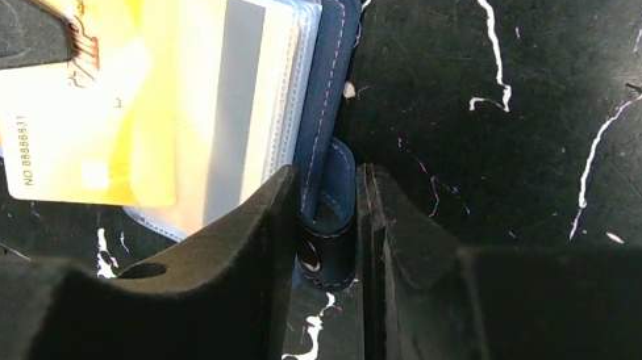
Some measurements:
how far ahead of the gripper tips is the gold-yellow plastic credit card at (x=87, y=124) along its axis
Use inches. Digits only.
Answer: 0.7
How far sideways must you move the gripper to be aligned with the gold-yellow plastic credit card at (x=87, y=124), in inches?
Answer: 3.0 left
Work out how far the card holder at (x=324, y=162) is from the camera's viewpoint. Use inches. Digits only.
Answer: 6.0
